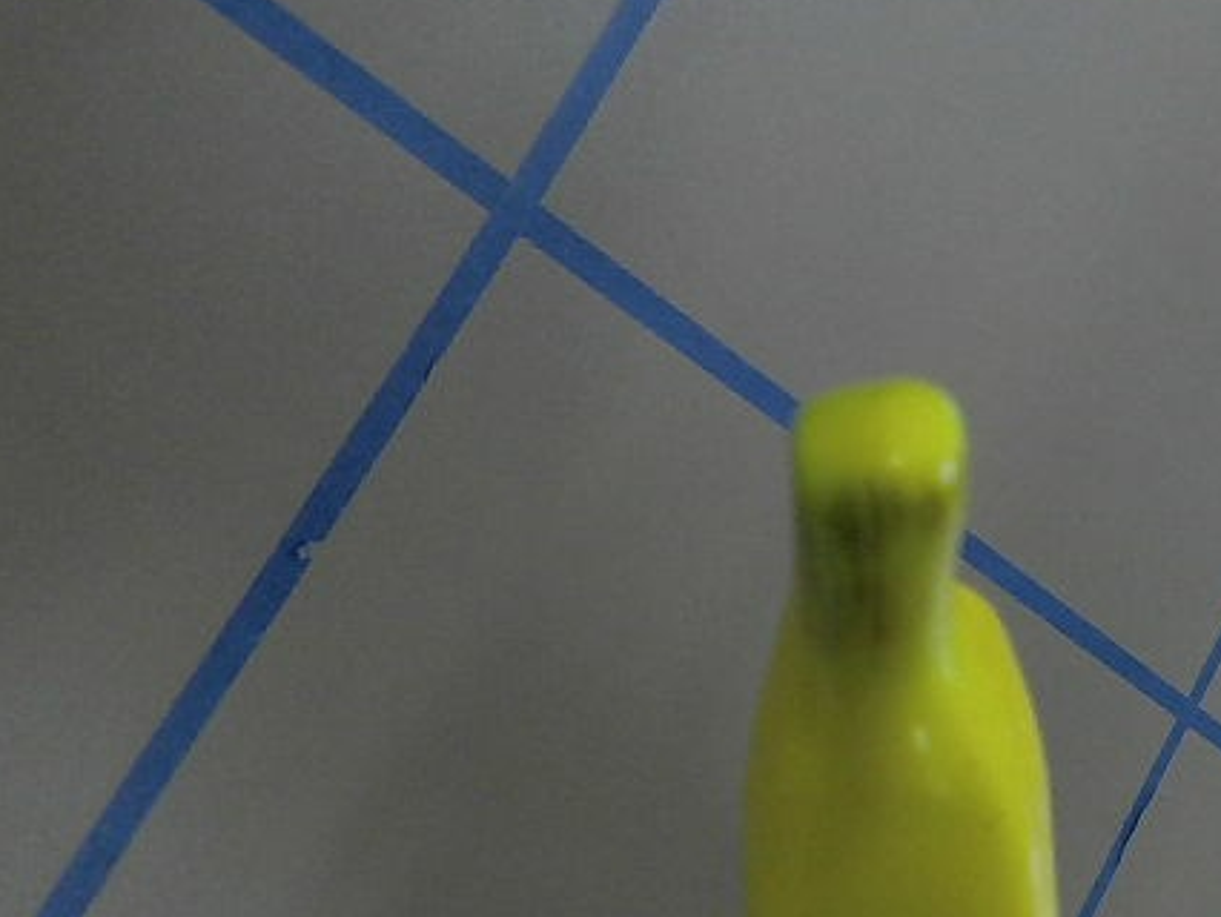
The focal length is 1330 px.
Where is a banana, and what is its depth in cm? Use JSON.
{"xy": [898, 861], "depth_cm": 14.2}
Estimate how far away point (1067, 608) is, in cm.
52.7
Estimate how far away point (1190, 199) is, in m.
0.520
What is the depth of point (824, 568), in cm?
13.9
